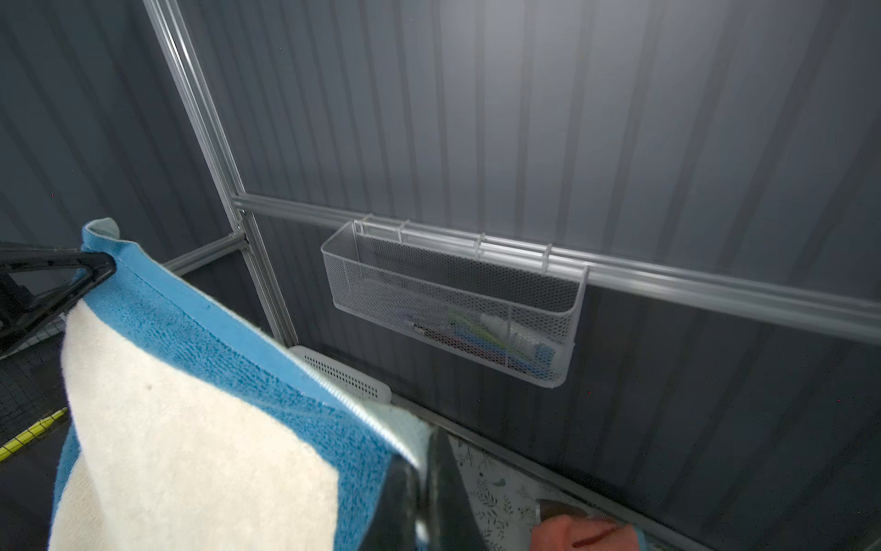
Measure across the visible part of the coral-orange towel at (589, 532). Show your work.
Real span ≈ 16.2 cm
Edge pixels: (532, 532), (643, 532)
Span in pixels = 643 - 532 = 111 px
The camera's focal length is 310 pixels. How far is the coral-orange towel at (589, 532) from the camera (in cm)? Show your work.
Depth = focal length × real span / span in pixels = 310 × 16.2 / 111 = 45.2 cm
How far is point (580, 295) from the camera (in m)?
0.35
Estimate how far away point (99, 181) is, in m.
0.59
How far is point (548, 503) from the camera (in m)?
0.48
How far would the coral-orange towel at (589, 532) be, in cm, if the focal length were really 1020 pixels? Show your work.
Depth = focal length × real span / span in pixels = 1020 × 16.2 / 111 = 148.9 cm
